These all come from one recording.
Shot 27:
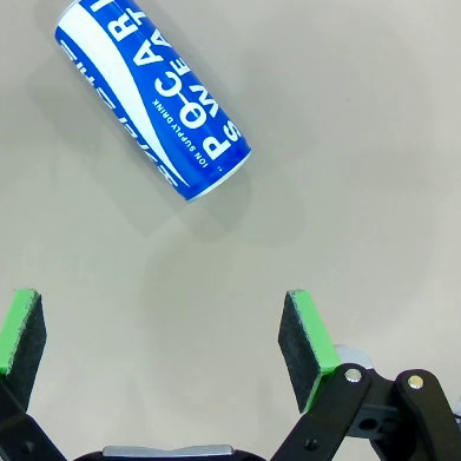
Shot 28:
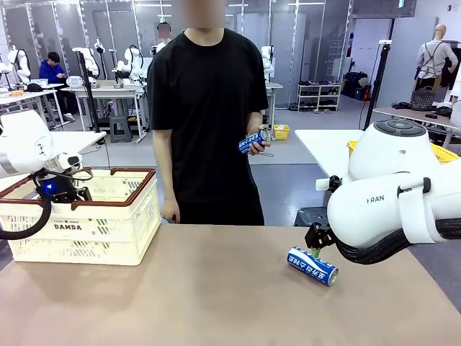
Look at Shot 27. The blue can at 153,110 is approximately 5.1 centimeters in width.
